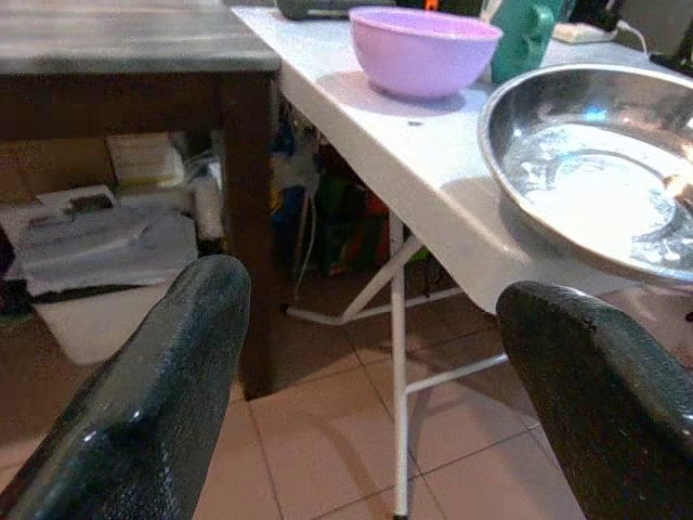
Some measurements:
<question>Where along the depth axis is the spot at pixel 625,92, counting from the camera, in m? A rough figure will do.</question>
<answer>Roughly 0.27 meters from the viewpoint.</answer>
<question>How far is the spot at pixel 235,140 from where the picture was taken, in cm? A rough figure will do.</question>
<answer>57 centimeters or so.</answer>
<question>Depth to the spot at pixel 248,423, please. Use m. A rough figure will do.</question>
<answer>0.91 meters from the camera.</answer>
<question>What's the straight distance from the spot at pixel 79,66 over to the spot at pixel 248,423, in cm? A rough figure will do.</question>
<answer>They're about 72 centimeters apart.</answer>
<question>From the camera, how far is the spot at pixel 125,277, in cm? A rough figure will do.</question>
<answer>It's 87 centimeters away.</answer>
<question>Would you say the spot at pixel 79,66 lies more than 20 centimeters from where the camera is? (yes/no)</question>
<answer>yes</answer>
